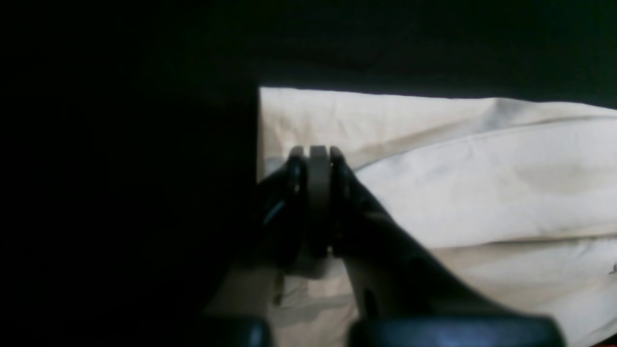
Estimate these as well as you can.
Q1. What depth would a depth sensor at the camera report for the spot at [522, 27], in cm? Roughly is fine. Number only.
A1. 15

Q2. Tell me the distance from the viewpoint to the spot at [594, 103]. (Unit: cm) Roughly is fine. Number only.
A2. 16

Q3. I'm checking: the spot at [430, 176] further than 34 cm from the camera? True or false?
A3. false

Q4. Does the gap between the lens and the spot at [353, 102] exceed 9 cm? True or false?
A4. true

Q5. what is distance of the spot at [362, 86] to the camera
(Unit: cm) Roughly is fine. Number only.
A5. 14

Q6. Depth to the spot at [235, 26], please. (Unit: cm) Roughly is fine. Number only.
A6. 13

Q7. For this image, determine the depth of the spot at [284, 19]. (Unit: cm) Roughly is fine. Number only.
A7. 14

